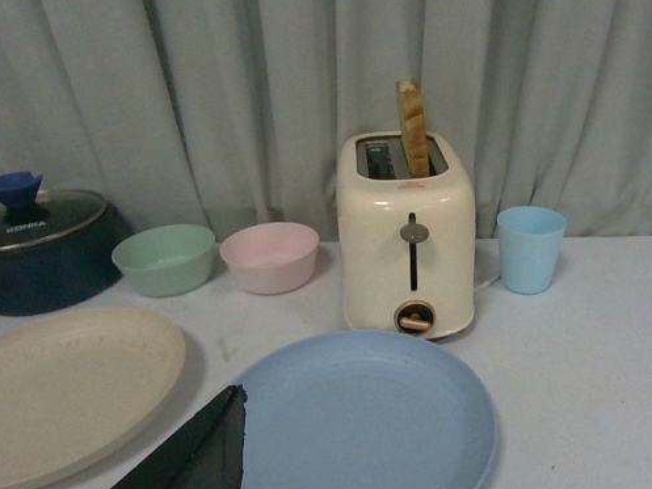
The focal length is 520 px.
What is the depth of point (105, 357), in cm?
51.9
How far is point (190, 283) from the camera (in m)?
0.627
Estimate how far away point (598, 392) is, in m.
0.466
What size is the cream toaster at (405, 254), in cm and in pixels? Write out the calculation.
True span ≈ 17.9 cm
Opposite edges: (405, 159), (405, 332)
Apparent span = 332 − 159 = 173 px
